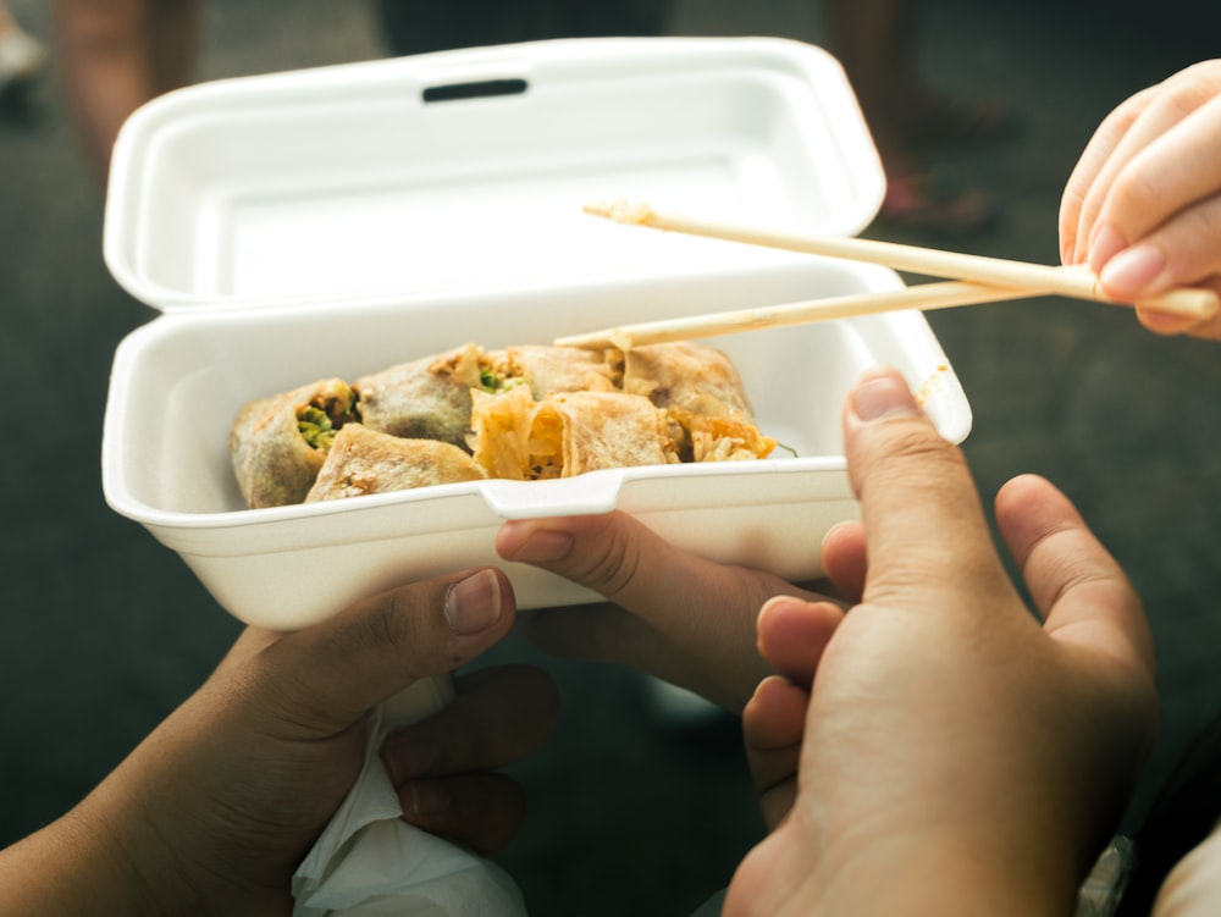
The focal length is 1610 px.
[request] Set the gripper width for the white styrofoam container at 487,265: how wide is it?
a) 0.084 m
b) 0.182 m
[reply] b)
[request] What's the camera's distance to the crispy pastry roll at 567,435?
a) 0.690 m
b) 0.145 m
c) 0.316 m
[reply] c)
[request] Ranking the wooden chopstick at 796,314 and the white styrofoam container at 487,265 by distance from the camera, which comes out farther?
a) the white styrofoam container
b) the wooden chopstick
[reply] a)
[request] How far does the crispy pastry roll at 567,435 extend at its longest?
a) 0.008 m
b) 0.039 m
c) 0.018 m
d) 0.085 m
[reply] b)
